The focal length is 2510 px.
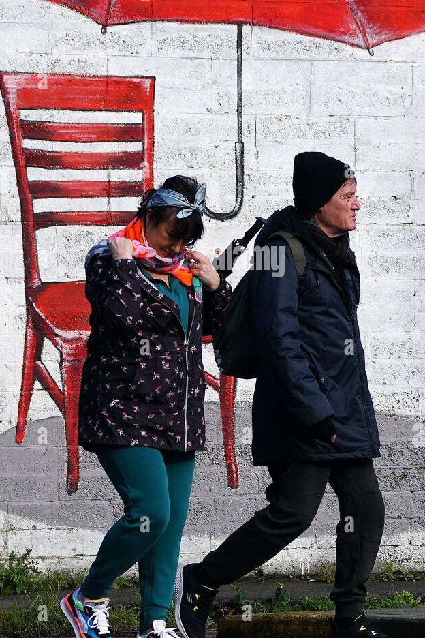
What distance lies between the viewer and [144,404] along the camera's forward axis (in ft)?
31.5

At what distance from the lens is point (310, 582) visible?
538 inches

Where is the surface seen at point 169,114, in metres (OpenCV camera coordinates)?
(-0.24, -1.14, 14.05)

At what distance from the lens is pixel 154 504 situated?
9411 mm

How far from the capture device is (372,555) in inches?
400

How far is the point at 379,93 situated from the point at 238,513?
2.55 meters

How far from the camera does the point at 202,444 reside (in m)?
9.99

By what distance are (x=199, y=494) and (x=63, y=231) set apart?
1.63 m

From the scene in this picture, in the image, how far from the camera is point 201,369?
398 inches

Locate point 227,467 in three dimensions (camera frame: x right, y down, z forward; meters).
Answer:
(0.09, 0.83, 13.97)

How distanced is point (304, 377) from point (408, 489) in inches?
185

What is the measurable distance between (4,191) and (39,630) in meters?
3.68

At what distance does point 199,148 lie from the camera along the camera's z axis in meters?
14.1

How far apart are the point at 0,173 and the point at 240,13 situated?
66.1 inches

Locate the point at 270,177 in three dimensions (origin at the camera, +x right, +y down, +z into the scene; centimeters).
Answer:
(33, -80, 1420)

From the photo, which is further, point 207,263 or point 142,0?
point 142,0

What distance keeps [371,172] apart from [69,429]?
231 cm

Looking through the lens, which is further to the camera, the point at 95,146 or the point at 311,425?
the point at 95,146

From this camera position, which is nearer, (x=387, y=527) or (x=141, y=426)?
(x=141, y=426)

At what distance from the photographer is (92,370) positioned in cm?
975

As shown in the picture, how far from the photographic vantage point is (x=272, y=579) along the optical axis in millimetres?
13748
